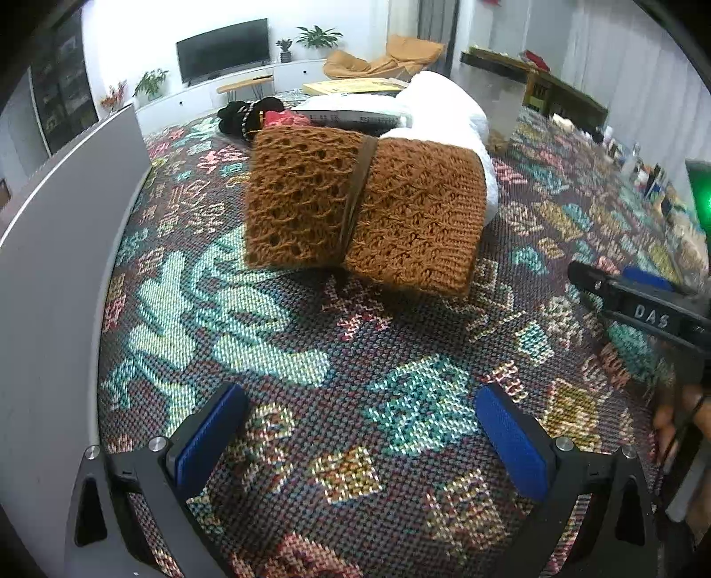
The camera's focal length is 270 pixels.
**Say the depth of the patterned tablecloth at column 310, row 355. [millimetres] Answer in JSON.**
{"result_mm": 120}

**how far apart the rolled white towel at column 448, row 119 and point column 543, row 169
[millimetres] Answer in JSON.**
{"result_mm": 220}

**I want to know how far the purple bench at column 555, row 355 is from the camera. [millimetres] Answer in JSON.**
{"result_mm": null}

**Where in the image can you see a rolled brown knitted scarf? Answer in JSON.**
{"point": [365, 209]}

